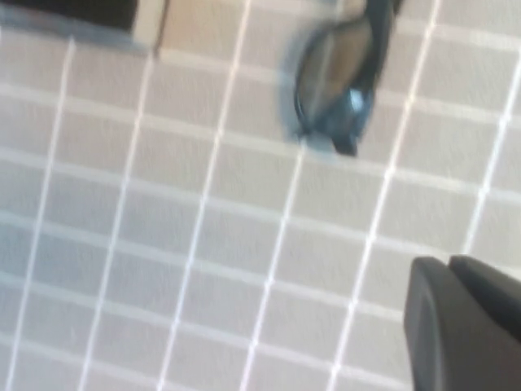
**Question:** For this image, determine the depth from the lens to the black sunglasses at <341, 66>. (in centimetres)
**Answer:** 26.7 cm

